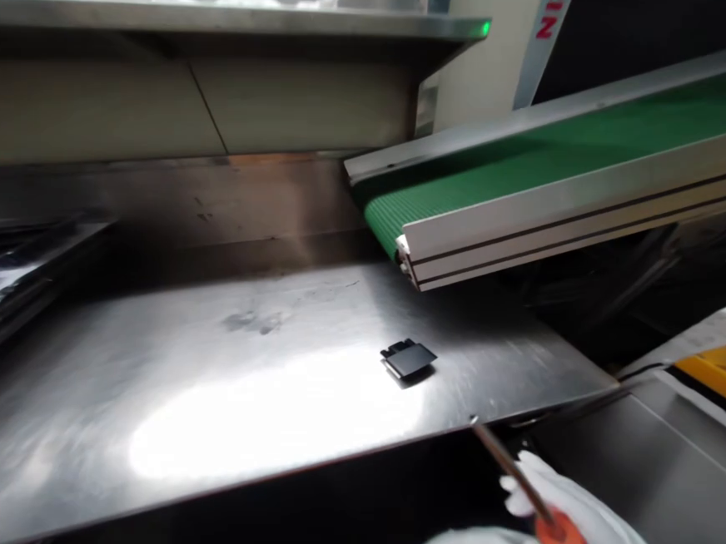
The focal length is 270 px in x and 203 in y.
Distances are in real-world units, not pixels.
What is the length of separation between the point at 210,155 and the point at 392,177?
35.8cm

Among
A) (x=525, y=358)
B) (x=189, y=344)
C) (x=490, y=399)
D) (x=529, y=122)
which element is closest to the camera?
(x=490, y=399)

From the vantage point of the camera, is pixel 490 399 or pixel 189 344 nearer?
pixel 490 399

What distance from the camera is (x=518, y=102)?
568 millimetres

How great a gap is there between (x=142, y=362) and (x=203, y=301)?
137 mm

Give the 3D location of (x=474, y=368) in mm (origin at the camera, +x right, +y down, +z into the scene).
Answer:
(132, 152, 305)

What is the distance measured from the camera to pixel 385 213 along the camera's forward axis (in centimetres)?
37.6

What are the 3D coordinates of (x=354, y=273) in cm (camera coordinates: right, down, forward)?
(-1.5, 0.4, 50.5)

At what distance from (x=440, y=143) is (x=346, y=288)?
1.339 ft

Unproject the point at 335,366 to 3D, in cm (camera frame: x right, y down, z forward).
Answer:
(-3.3, 15.2, 31.7)

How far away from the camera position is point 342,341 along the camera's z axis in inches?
13.88

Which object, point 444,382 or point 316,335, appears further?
point 316,335

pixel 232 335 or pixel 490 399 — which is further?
pixel 232 335

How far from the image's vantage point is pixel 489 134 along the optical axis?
48.9 cm

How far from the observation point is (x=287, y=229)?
0.625 metres

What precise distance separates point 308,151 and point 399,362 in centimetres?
54.7

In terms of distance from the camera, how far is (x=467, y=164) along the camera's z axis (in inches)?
16.89

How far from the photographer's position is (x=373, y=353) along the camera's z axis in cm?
33.3

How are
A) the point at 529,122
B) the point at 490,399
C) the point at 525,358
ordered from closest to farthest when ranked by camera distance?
the point at 490,399, the point at 525,358, the point at 529,122

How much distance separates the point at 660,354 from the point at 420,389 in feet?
1.340

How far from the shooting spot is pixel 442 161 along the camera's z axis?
0.459 m

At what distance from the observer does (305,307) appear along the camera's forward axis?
415mm

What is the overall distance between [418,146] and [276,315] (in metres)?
0.492
